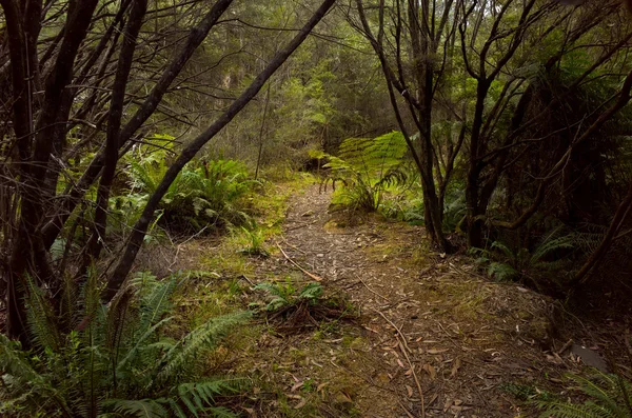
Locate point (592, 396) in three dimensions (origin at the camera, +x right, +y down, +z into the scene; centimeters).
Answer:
(176, 120, 238)

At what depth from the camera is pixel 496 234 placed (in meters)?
4.19

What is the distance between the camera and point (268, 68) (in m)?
2.37

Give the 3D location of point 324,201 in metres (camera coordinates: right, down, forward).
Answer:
(0.18, -0.15, 7.52)

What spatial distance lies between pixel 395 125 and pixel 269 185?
540cm

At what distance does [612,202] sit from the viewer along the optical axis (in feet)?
12.8

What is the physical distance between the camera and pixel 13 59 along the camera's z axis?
5.83 ft

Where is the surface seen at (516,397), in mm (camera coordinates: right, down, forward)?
(1326, 1246, 2461)

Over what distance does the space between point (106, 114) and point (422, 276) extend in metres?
3.18

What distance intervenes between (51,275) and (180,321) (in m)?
1.01

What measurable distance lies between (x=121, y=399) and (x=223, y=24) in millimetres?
4198

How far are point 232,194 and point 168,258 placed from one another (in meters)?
1.93

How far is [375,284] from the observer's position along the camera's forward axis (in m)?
3.84

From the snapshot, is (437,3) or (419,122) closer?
(419,122)

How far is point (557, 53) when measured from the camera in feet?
11.1

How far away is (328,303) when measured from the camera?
11.0 feet

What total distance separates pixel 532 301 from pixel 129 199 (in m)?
4.30

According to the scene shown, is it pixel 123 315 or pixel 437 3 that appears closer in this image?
pixel 123 315

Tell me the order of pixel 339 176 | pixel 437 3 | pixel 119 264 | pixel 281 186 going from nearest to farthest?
pixel 119 264, pixel 437 3, pixel 339 176, pixel 281 186

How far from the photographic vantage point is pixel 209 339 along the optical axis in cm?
207

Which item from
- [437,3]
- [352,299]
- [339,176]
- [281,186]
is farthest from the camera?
[281,186]

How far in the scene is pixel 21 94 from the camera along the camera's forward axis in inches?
72.0

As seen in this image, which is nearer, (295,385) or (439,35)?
(295,385)
